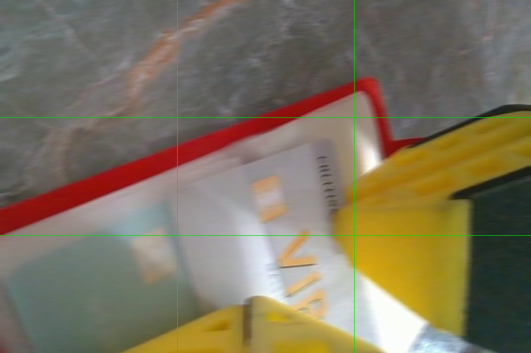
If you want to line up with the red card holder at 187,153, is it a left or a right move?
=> Left
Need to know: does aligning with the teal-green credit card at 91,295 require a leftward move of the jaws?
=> Yes
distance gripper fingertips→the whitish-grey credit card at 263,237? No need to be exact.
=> 20 mm
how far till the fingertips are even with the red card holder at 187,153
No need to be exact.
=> 22 mm
